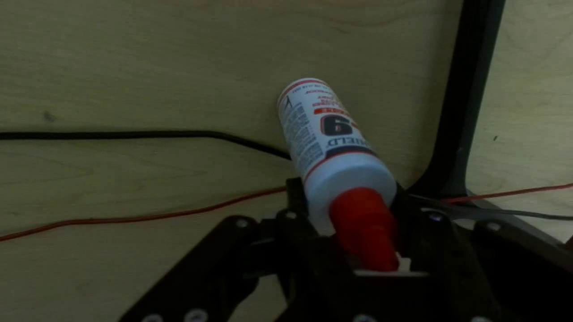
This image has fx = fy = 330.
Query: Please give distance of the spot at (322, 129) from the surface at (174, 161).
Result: The surface at (174, 161) lies at a distance from the spot at (322, 129) of about 11.9 cm.
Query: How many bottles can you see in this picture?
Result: There is one bottle.
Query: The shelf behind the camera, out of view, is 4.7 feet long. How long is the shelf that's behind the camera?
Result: 4.7 feet
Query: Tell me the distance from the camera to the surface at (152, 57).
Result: The distance from the camera to the surface at (152, 57) comes out to 19.1 cm.
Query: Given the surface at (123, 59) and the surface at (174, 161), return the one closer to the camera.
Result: For the surface at (123, 59) versus the surface at (174, 161), closer to the camera is the surface at (123, 59).
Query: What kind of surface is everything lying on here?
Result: A light wooden surface
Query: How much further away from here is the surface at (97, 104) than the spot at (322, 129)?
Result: From the camera, the surface at (97, 104) is more distant than the spot at (322, 129) by 3.1 cm.
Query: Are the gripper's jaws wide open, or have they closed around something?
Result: The gripper appears to be closed around the bottle.
